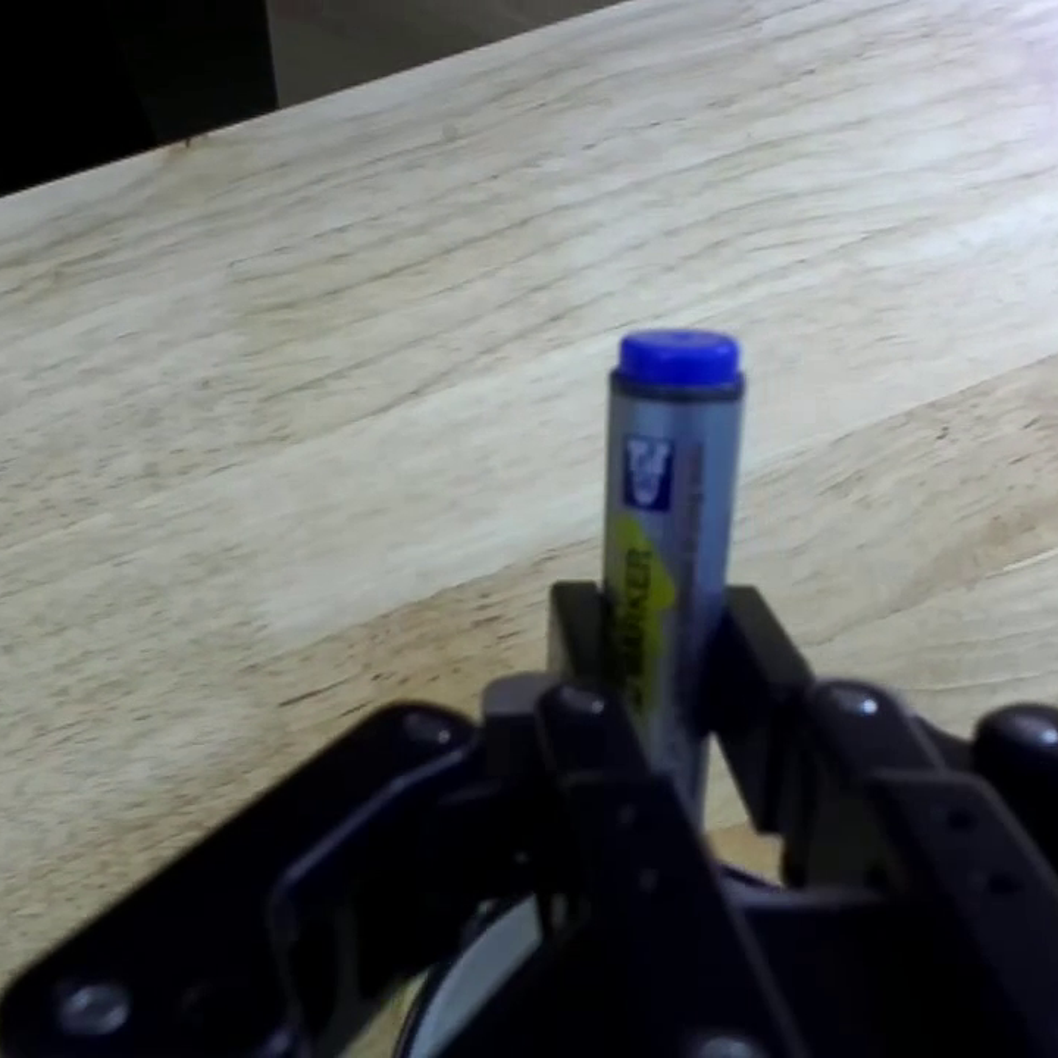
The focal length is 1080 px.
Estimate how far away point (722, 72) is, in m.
0.31
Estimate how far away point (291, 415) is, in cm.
28.8
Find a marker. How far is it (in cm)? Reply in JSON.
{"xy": [675, 406], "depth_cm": 14.8}
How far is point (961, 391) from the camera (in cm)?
31.1
